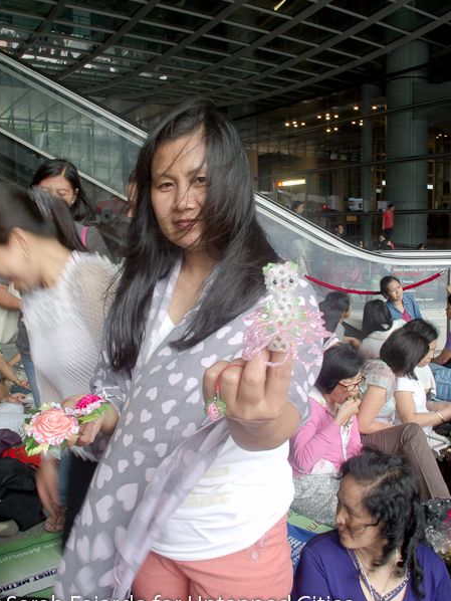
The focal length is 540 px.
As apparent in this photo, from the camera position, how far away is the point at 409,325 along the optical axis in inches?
169

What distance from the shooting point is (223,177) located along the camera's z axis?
3.57 feet

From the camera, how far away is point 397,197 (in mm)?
18194

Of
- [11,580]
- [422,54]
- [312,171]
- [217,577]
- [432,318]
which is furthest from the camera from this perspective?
[312,171]

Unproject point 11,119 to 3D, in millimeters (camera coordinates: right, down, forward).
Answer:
(-3280, -2780, 8339)

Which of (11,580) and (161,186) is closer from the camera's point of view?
(161,186)

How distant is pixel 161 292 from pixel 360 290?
655 centimetres

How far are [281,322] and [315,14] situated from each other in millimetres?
17954

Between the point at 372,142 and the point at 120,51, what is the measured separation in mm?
9471

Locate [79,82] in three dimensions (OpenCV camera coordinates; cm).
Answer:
(-601, -898, 2244)

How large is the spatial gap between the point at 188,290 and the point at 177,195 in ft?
0.77

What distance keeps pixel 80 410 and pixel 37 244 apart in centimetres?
57

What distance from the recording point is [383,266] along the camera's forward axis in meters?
7.51

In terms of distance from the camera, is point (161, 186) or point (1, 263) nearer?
point (161, 186)

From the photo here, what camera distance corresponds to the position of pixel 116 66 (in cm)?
2011

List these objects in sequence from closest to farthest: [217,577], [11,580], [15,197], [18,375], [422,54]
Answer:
[217,577] → [15,197] → [11,580] → [18,375] → [422,54]

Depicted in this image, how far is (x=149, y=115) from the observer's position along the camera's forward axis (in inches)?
995

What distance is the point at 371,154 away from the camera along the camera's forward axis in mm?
19685

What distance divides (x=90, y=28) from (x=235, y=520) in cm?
1828

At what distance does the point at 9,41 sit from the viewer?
57.3 feet

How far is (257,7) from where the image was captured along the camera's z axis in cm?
1530

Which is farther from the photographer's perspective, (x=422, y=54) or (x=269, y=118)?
(x=269, y=118)

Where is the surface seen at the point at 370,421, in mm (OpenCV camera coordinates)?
(907, 758, 3417)
